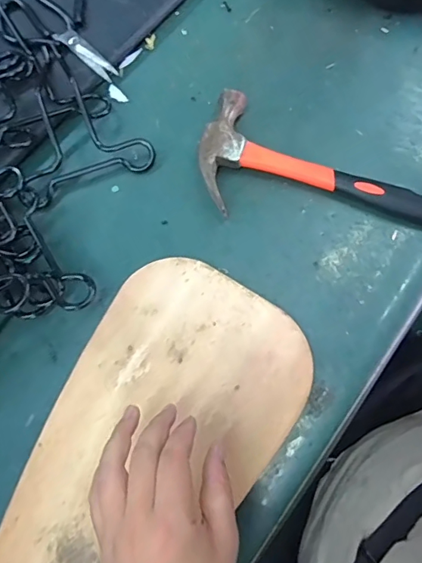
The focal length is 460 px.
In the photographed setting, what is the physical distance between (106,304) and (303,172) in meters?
0.25

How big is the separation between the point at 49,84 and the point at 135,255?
237 millimetres

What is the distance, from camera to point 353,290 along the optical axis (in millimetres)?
467

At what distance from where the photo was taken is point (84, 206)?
20.79 inches

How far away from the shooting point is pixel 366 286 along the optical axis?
18.38 inches

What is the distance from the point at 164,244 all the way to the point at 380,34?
369 millimetres

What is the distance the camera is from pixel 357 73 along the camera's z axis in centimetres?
50.8

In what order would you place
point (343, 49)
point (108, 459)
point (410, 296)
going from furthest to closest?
point (343, 49)
point (410, 296)
point (108, 459)

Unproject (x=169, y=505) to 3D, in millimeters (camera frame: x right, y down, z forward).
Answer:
(-25, 143, 330)

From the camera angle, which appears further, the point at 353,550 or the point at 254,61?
the point at 254,61

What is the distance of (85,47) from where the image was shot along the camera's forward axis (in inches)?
20.85

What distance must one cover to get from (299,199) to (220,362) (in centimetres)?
18.8

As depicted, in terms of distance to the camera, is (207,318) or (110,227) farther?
(110,227)

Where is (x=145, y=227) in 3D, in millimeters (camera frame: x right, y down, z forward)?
(-71, -63, 516)

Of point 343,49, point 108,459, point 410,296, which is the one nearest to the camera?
point 108,459

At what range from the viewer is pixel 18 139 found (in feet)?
1.73

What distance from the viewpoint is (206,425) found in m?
0.45

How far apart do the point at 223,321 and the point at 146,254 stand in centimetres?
11.5

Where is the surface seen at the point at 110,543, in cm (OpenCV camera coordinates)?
(-6.5, 17.1, 34.5)

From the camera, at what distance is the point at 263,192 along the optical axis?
0.49 metres

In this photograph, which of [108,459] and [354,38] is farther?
[354,38]

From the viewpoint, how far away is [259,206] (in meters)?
0.49

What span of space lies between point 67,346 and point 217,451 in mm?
203
